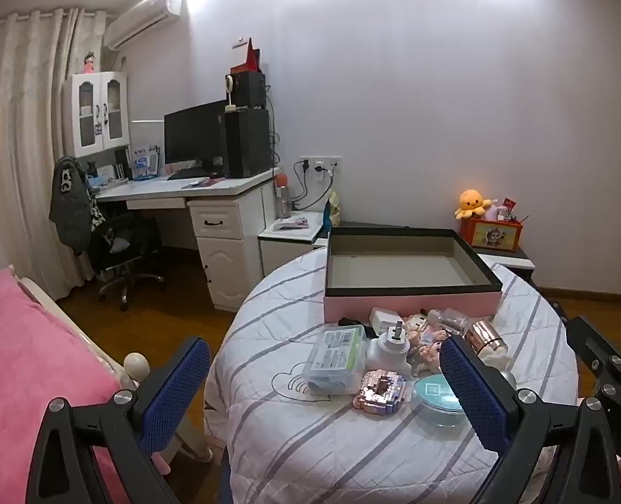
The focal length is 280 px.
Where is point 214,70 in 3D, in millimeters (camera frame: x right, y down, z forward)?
(-651, -1214, 1485)

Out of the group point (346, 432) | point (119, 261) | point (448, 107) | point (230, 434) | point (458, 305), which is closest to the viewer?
point (346, 432)

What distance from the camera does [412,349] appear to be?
30.8 cm

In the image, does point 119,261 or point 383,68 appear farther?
point 119,261

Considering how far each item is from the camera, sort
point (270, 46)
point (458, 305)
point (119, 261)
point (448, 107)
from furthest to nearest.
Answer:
point (119, 261)
point (270, 46)
point (448, 107)
point (458, 305)

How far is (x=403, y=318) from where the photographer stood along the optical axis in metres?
0.369

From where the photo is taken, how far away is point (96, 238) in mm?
1359

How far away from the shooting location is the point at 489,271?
0.392 metres

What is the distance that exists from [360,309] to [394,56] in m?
1.451

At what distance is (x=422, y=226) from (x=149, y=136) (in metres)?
2.167

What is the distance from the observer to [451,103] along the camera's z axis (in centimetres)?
120.6

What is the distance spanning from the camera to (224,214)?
1268mm

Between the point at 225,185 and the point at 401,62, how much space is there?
114.5cm

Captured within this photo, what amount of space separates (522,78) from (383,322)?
1.669 metres

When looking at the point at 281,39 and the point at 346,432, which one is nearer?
the point at 346,432

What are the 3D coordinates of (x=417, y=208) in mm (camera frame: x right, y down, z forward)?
(617, -256, 1513)

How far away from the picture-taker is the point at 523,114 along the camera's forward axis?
1077 mm

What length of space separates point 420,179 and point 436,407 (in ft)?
4.704

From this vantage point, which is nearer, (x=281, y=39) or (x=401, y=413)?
(x=401, y=413)

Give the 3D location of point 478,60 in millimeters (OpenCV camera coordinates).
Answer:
(904, -1067, 1040)

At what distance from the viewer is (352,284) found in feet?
1.576

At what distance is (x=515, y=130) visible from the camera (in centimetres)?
113.2

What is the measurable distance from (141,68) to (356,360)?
256.2 cm
